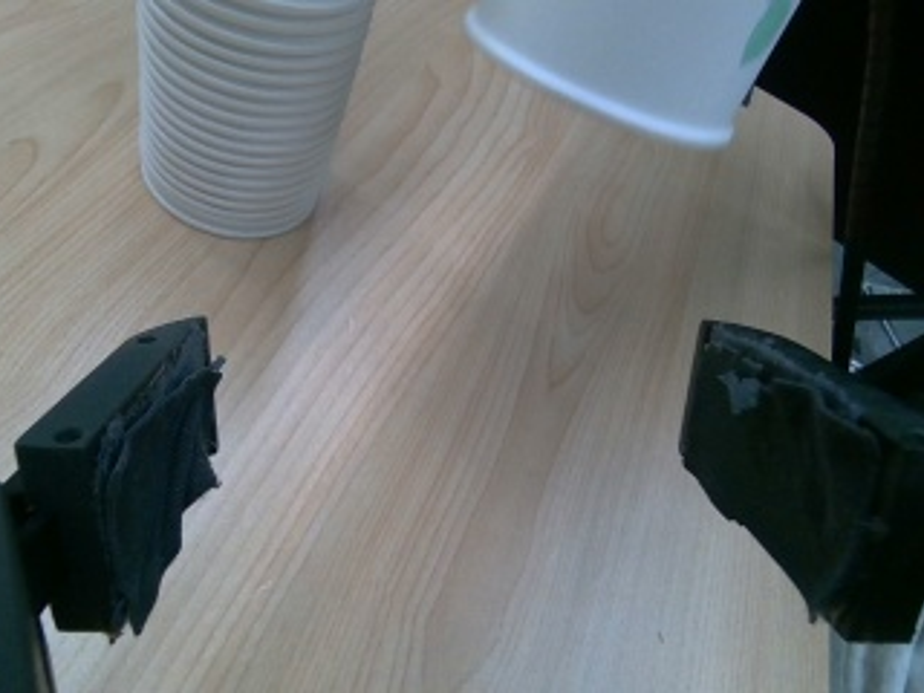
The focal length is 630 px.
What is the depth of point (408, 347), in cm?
23.7
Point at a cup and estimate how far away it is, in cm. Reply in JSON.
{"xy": [249, 62], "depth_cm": 18.1}
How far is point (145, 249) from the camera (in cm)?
22.8
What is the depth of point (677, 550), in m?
0.22
